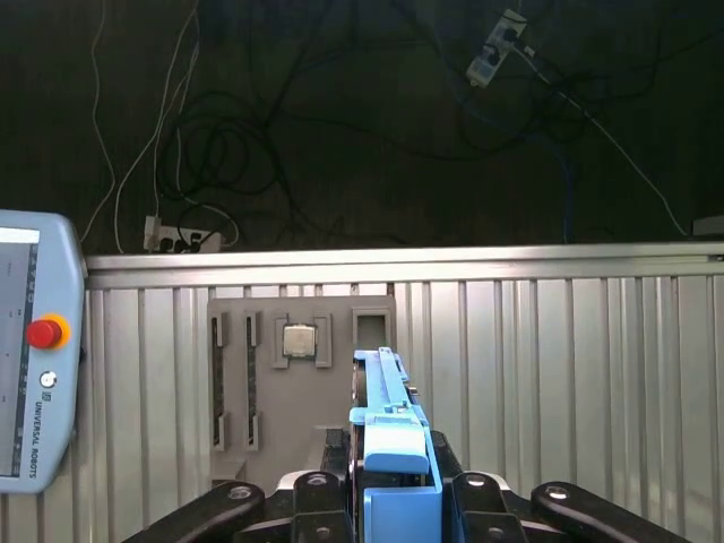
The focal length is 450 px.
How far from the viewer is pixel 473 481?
0.116 metres

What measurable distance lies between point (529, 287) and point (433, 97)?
0.990 metres

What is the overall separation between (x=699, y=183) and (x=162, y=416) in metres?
1.567

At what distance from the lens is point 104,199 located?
1320mm

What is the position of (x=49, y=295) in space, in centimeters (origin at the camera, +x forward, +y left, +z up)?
(45.9, 32.4, -1.9)

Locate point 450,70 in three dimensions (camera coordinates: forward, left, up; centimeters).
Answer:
(132.1, -26.3, 61.4)

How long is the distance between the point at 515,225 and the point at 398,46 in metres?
0.633

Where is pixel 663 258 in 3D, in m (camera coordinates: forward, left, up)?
(0.497, -0.338, 0.021)

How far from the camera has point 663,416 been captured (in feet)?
1.622

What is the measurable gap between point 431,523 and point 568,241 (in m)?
1.374

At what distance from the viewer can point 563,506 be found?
0.104 metres

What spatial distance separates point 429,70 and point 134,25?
89.3cm

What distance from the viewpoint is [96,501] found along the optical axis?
49.1cm

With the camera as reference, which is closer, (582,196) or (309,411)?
(309,411)

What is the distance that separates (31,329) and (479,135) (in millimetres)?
1214

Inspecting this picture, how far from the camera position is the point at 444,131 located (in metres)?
1.325

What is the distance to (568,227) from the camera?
1338 mm

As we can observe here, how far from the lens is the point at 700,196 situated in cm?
134.0

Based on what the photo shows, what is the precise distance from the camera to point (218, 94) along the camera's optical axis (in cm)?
132.0

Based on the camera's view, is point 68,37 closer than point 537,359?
No

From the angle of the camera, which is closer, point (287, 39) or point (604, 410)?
point (604, 410)
